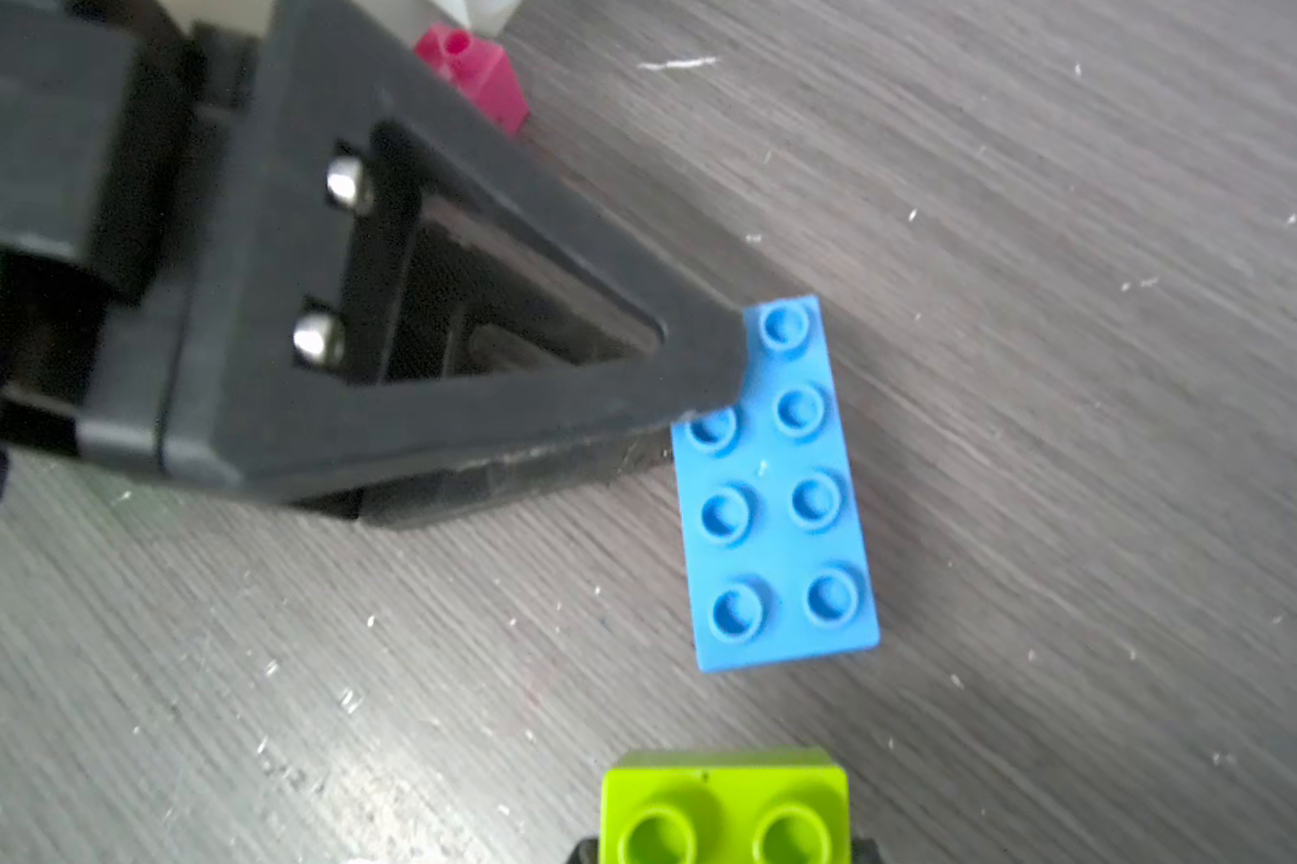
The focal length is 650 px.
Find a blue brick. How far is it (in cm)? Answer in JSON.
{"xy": [782, 599], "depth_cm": 11.3}
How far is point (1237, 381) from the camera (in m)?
0.152
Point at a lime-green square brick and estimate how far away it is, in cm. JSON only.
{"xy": [724, 832], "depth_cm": 8.4}
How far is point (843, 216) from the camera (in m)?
0.173
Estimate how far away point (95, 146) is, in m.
0.076
